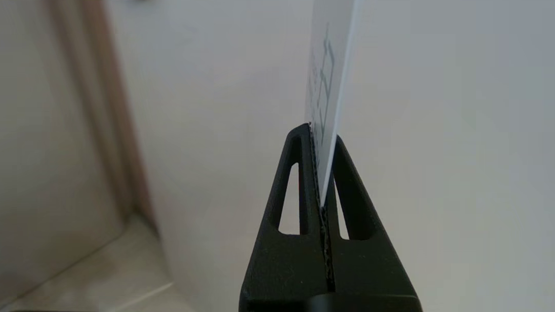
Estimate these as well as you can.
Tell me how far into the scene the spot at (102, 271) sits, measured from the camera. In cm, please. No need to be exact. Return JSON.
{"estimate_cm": 102}
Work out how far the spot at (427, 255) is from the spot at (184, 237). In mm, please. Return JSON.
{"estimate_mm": 554}
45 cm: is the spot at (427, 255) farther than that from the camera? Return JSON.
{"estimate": false}
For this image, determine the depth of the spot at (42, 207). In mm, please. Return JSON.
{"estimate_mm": 855}
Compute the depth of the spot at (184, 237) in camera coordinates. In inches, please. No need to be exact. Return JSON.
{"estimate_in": 29}
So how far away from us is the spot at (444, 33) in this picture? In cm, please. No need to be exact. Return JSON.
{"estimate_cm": 20}
